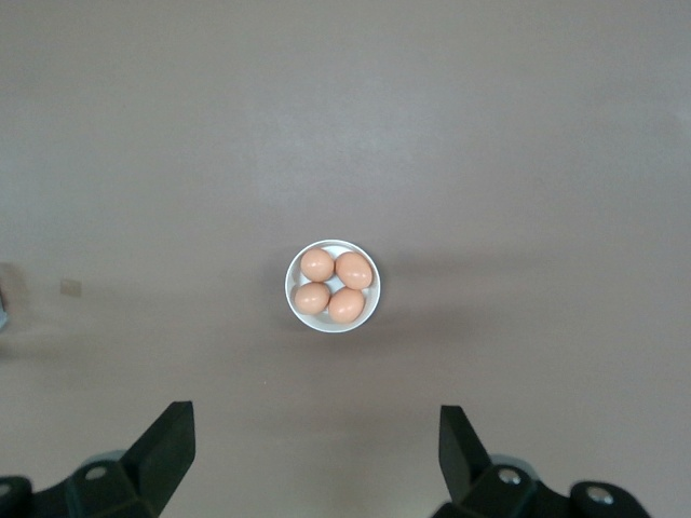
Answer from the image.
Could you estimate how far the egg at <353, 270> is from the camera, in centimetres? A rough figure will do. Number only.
52
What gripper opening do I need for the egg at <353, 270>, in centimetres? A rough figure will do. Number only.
4
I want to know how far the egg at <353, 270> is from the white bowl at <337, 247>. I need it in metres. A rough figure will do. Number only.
0.05
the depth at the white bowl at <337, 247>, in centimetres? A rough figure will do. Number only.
55
